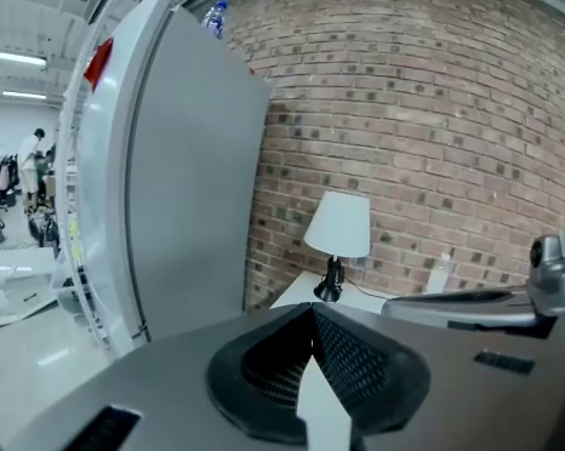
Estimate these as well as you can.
Can you tell me which is farther away, point (250,180) or point (184,133)? Answer in JSON.
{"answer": "point (250,180)"}
Point (184,133) is how far from point (255,224) (cm)? Answer in JSON.
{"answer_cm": 51.9}
Is point (255,224) at a shallower depth than point (464,131)? Answer in JSON.
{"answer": false}
